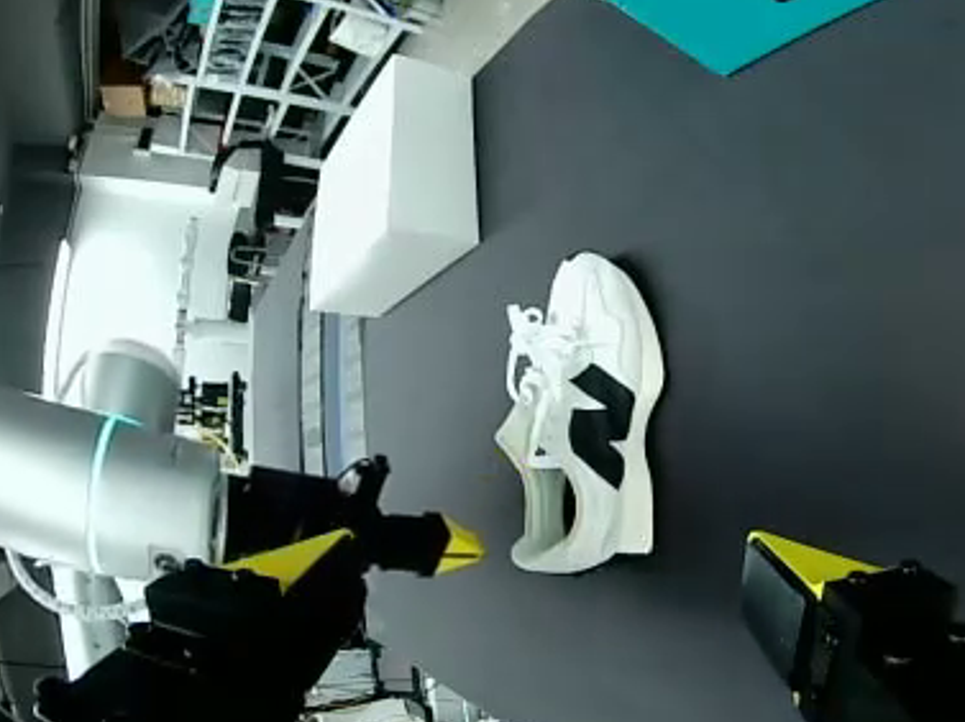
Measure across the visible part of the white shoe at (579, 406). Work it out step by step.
True span ≈ 28.1 cm
Opposite edges: (567, 571), (591, 254)
Span in the image = √((591 − 567)² + (571 − 254)²) = 318 px
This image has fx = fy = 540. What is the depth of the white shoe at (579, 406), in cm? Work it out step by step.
Distance from the camera = focal length × true span ÷ span in the image = 540 × 28.1 ÷ 318 = 47.7 cm
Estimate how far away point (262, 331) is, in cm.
224.8
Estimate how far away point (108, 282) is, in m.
3.453
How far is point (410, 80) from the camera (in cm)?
70.8
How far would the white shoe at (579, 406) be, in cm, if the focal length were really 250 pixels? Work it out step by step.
Distance from the camera = focal length × true span ÷ span in the image = 250 × 28.1 ÷ 318 = 22.1 cm
